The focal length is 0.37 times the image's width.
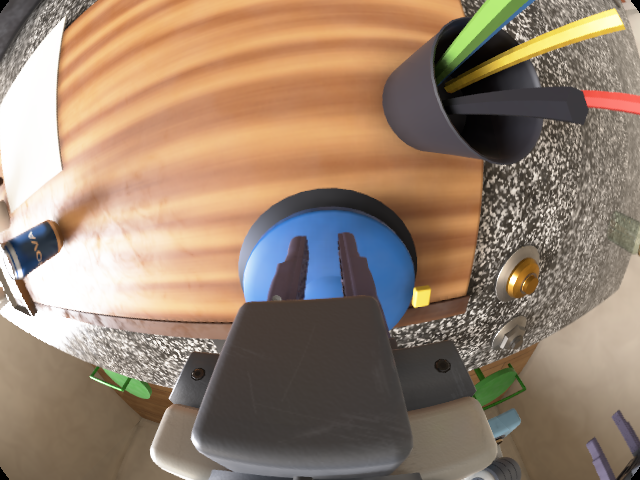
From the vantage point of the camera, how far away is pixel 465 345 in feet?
1.071

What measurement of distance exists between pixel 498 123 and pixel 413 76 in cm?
8.9

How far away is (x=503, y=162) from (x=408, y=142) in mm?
94

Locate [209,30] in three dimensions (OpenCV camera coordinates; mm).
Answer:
(-106, -201, 145)

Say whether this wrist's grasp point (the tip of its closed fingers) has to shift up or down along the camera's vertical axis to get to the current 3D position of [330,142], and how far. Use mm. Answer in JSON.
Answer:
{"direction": "up", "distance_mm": 89}

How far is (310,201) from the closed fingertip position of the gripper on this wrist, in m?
0.059

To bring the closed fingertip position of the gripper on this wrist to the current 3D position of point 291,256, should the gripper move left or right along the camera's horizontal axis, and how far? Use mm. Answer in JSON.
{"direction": "left", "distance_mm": 19}

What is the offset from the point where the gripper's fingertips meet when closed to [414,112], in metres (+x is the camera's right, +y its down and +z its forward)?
(0.058, -0.084, -0.042)

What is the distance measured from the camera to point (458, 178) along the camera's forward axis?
205 mm

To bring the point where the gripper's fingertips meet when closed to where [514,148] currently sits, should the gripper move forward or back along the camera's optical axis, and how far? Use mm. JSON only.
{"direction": "back", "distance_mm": 58}

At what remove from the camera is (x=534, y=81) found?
3.25 inches

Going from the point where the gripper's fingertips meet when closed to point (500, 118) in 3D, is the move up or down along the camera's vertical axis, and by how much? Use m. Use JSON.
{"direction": "up", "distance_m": 0.099}

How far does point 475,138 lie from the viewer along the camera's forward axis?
0.159 metres

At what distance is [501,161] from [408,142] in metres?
0.094

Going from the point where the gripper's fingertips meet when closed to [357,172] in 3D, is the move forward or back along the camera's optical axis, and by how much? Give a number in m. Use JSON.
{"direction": "forward", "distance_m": 0.036}

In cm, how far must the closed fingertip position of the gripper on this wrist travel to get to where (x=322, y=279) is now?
4.4

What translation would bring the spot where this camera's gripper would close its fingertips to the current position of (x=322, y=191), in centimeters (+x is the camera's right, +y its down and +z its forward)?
(0.0, -4.7, 4.2)

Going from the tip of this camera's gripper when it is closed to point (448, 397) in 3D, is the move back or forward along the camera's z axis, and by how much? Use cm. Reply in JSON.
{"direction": "back", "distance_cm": 12.7}

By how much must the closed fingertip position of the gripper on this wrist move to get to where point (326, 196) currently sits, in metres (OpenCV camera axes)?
(0.004, -0.043, 0.043)

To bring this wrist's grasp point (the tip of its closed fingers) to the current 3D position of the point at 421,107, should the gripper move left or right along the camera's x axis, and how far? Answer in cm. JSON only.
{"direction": "right", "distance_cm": 5.7}
